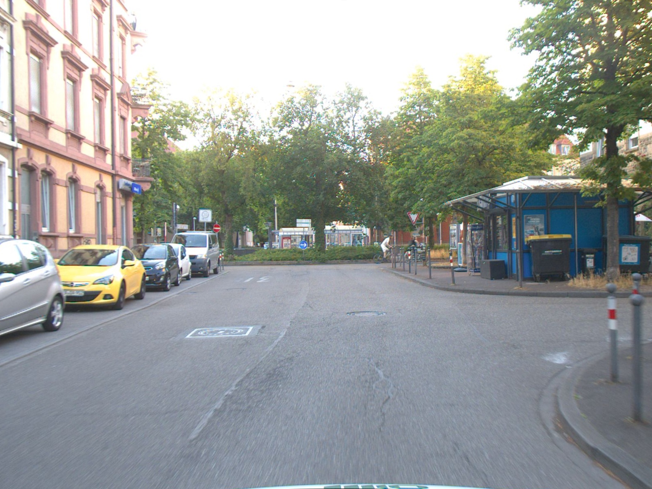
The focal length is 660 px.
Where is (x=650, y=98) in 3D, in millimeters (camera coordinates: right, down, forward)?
(7872, -3369, 15750)

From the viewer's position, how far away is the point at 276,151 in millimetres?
49001

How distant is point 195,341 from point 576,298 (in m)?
10.3

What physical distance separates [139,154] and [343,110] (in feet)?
50.6

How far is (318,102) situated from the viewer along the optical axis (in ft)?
155

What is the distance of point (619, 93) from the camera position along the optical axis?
53.6ft

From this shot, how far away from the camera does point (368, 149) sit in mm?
45976

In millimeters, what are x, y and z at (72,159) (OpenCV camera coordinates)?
(-9651, -3085, 25243)

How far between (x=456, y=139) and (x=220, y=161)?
24.2 m

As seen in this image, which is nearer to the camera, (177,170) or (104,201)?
(104,201)

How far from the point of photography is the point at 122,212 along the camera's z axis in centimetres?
3195

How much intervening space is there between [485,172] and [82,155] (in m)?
17.2

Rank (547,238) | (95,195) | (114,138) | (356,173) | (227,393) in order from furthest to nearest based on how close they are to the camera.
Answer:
(356,173), (114,138), (95,195), (547,238), (227,393)

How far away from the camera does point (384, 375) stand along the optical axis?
7549 mm

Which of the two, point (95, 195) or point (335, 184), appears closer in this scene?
point (95, 195)

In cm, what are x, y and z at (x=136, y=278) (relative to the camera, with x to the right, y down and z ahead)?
(-491, 84, 1717)

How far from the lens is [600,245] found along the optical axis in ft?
66.5

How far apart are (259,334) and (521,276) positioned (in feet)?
39.0

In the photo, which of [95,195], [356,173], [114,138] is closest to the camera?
[95,195]

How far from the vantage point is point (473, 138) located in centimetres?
2880

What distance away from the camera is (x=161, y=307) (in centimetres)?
1701

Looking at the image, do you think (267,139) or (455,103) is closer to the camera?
(455,103)

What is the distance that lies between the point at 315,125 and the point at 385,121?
5.28 m
